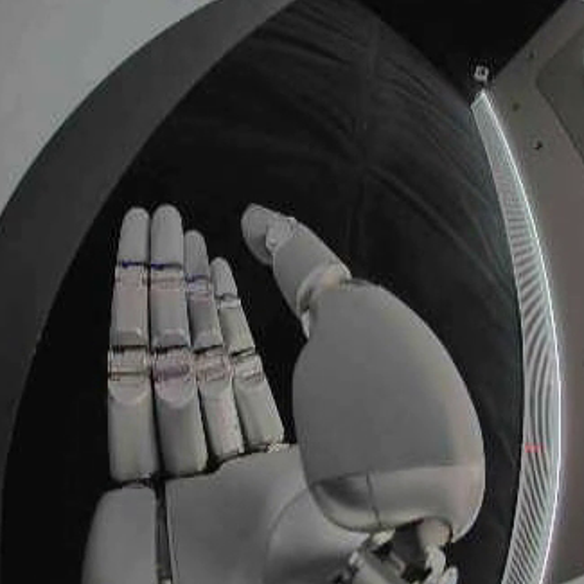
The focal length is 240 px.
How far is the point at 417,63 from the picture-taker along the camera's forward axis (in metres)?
1.59

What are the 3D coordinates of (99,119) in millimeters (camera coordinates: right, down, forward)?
(-163, -122, 151)

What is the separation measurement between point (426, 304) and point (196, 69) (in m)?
1.01

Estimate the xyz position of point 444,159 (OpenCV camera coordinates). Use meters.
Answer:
(0.969, -0.690, 1.295)

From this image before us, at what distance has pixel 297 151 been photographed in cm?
88.2

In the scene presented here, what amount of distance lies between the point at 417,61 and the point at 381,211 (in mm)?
1649

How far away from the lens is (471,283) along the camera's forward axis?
3.628ft

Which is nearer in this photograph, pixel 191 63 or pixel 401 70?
pixel 191 63

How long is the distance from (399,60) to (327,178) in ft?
4.63

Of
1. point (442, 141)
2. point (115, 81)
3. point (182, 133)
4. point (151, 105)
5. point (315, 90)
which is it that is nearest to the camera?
point (115, 81)

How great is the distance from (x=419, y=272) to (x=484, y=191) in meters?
1.16

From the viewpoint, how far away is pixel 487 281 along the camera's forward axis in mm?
1183

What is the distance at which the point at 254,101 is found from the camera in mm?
880

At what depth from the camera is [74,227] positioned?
0.17 metres

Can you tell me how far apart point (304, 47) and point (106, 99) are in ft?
4.46

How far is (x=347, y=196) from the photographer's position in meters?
0.91

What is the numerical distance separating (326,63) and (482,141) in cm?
171.7

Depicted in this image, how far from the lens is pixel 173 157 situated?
2.317 ft

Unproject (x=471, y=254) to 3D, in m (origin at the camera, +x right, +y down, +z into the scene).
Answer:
(1.024, -0.186, 1.165)

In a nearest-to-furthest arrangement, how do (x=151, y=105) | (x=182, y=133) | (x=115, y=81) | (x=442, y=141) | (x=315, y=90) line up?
(x=115, y=81) → (x=151, y=105) → (x=182, y=133) → (x=315, y=90) → (x=442, y=141)

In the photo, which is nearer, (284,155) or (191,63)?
(191,63)

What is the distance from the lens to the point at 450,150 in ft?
4.47

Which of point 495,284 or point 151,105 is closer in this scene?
point 151,105
